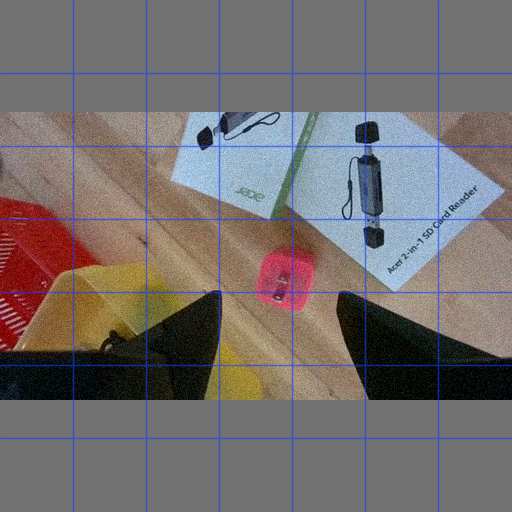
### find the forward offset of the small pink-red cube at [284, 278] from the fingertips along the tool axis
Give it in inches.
Roughly 2.1 inches.

